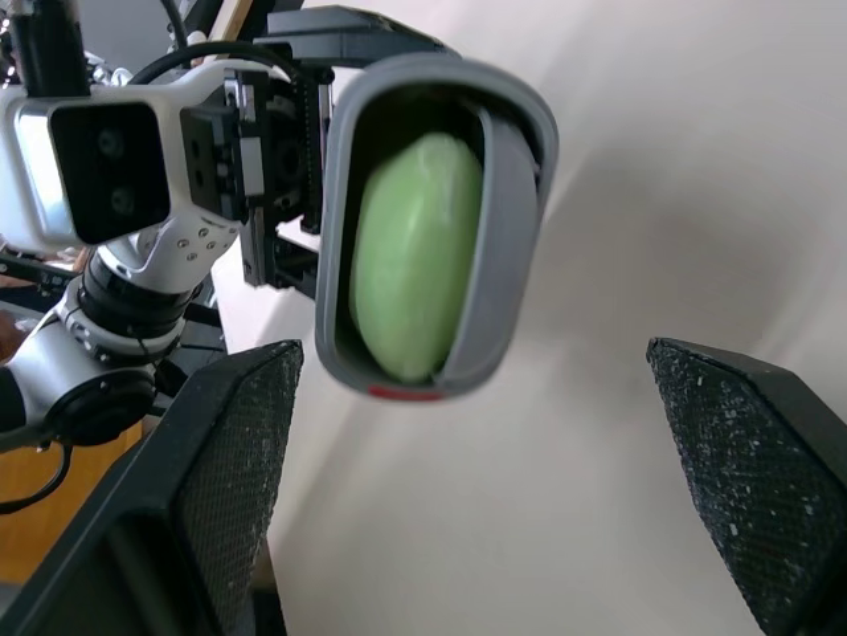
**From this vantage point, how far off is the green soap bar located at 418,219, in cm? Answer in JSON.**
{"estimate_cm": 8.5}

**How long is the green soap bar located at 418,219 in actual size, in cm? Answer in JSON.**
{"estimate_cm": 4.5}

